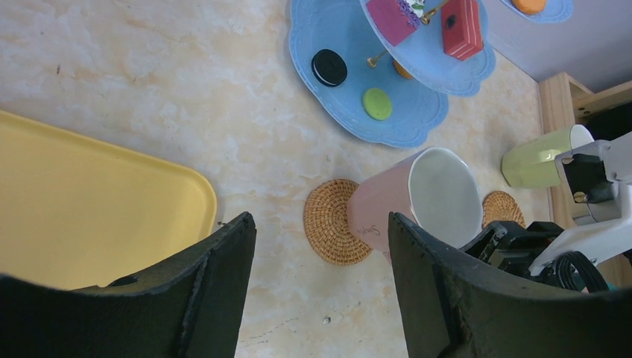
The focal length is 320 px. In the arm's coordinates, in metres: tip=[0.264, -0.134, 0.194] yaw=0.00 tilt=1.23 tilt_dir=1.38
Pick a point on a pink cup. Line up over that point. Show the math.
Pink cup: pixel (426, 189)
Going straight down, the gripper lands at: (230, 252)
Gap right in the image: about 0.152 m
Gap up in the image: about 0.055 m
Image right, in the arm's axes = (cos(yaw), sin(yaw)) = (cos(0.00), sin(0.00)) = (1.000, 0.000)
Image up, in the arm's axes = (-sin(yaw), cos(yaw)) = (0.000, 1.000)
Move = gap right * image right + gap up * image up = 0.152 * (1.000, 0.000) + 0.055 * (0.000, 1.000) = (0.152, 0.055) m
New position = tip + move = (0.264, -0.134) + (0.152, 0.055) = (0.416, -0.079) m
Length of the move = sqrt(0.152^2 + 0.055^2) = 0.162 m
Lined up to begin with (within 0.02 m)? 0.162 >= 0.02, so no
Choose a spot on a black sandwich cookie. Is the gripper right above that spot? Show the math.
Black sandwich cookie: pixel (328, 65)
Going straight down, the gripper lands at: (230, 252)
Gap right in the image: about 0.095 m
Gap up in the image: about 0.226 m
Image right, in the arm's axes = (cos(yaw), sin(yaw)) = (cos(0.00), sin(0.00)) = (1.000, 0.000)
Image up, in the arm's axes = (-sin(yaw), cos(yaw)) = (0.000, 1.000)
Move = gap right * image right + gap up * image up = 0.095 * (1.000, 0.000) + 0.226 * (0.000, 1.000) = (0.095, 0.226) m
New position = tip + move = (0.264, -0.134) + (0.095, 0.226) = (0.359, 0.092) m
Length of the move = sqrt(0.095^2 + 0.226^2) = 0.245 m
Lined up (within 0.02 m)? 0.245 >= 0.02, so no
